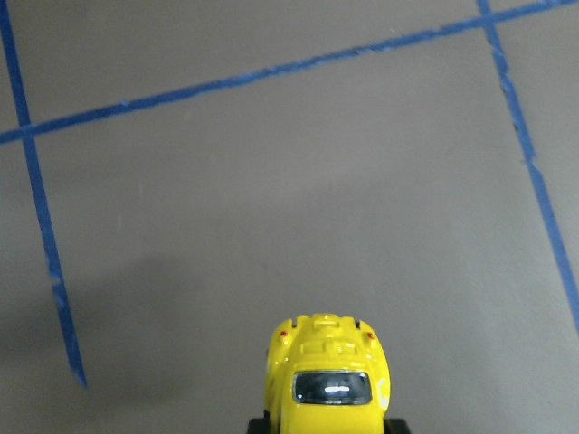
point (285, 15) z-depth ... 35.5 cm
viewer distance to point (321, 117) ... 34.7 cm
distance from camera to point (175, 241) ... 33.8 cm
point (218, 268) depth value ... 33.6 cm
viewer distance to point (197, 61) ... 35.1 cm
point (285, 15) → point (348, 124) length ... 10.8 cm
point (348, 124) z-depth ... 34.6 cm
point (417, 93) depth estimate ... 34.8 cm
